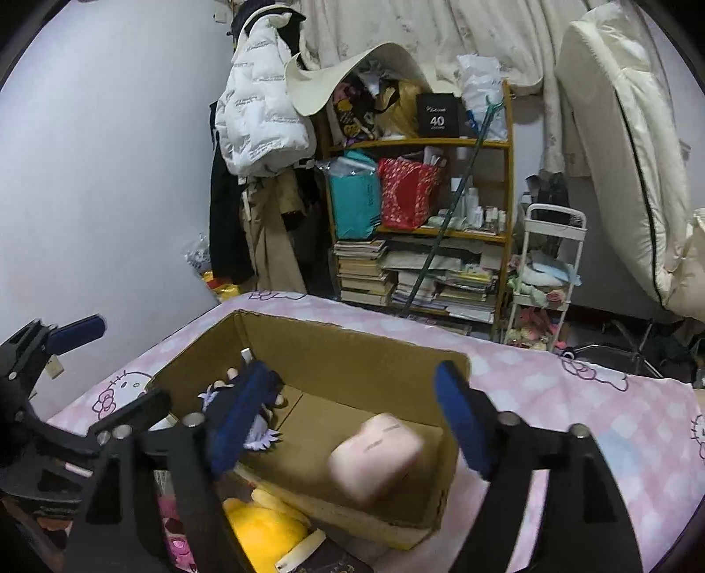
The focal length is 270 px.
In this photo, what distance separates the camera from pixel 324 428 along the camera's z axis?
0.264 metres

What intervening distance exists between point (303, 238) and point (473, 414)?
1.152 meters

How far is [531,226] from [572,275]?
267 mm

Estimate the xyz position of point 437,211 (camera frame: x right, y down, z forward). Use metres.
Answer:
(0.338, -0.318, 0.994)

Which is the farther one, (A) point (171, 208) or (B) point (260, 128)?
(A) point (171, 208)

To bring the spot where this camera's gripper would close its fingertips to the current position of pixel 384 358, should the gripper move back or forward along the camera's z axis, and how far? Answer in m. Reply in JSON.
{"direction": "forward", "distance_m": 0.102}

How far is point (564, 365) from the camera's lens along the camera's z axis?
0.301m

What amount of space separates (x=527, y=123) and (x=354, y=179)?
75.7 cm

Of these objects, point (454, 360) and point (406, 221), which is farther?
point (406, 221)

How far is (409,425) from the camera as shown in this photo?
0.256m

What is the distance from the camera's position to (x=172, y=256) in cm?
102.8

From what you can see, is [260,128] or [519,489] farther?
[260,128]

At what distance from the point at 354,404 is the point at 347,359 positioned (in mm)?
67

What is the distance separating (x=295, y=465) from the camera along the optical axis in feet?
0.739

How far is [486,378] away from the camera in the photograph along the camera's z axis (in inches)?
12.13

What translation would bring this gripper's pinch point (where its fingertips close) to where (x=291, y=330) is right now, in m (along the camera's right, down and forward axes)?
(-0.060, 0.001, 0.133)

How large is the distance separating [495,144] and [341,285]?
825mm

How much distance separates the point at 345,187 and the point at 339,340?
0.778 m

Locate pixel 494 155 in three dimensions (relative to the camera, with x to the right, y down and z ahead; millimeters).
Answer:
(564, -540, 868)

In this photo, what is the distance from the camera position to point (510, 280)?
0.745 m

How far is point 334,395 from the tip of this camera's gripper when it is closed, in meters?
0.176

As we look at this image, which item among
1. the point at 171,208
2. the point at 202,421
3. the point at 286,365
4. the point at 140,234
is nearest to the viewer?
the point at 202,421

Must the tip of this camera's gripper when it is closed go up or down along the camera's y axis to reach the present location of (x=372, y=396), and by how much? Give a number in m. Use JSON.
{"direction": "down", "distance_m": 0.069}

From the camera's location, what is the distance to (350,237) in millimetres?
1026

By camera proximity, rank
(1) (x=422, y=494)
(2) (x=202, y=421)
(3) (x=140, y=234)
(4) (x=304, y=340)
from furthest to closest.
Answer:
(3) (x=140, y=234) > (4) (x=304, y=340) > (1) (x=422, y=494) > (2) (x=202, y=421)

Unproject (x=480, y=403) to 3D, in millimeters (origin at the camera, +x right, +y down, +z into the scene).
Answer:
(43, 36, 77)

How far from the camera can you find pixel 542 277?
67.3cm
